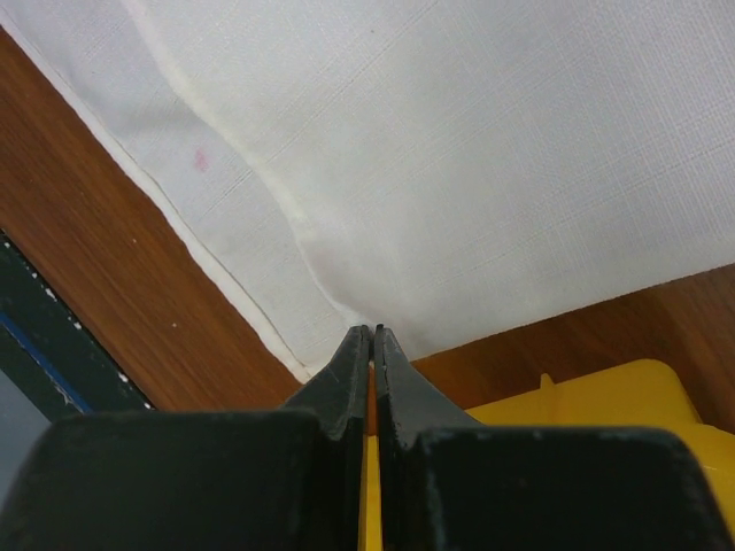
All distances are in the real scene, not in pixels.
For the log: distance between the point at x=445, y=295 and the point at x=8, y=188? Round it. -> Roughly 10 inches.
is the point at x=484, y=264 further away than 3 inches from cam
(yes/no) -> Yes.
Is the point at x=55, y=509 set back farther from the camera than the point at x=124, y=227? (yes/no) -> No.
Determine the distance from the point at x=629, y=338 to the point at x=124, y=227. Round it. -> Roughly 9 inches.
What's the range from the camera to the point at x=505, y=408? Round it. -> Roughly 7 inches.
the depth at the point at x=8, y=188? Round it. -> Roughly 10 inches.
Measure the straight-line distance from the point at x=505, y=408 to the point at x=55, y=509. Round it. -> Roughly 7 inches.
